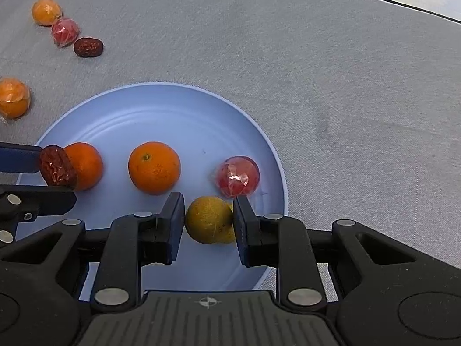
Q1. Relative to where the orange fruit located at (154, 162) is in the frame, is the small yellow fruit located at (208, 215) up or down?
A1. down

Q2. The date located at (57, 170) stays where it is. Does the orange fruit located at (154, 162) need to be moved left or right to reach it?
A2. left

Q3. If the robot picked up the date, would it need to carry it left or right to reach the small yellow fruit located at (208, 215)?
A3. right

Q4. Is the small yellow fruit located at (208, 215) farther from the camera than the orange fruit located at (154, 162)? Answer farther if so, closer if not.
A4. closer

